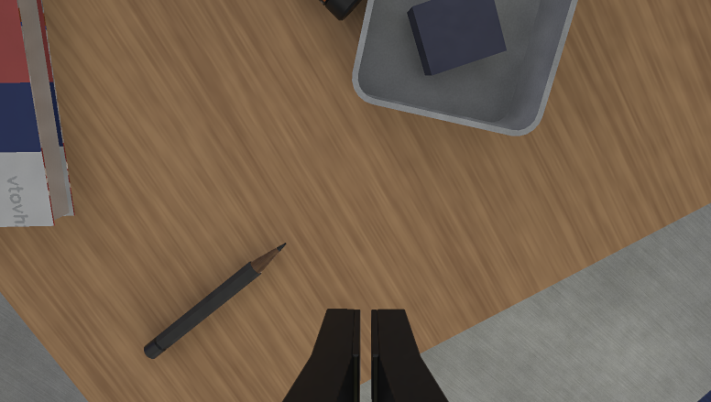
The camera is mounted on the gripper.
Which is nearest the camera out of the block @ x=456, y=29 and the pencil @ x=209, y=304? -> The block
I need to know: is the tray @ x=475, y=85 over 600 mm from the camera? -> Nope
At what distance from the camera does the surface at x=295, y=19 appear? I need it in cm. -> 23.8 cm
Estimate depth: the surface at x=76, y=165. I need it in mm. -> 253 mm
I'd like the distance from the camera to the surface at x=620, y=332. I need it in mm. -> 275 mm
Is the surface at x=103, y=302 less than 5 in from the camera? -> Nope
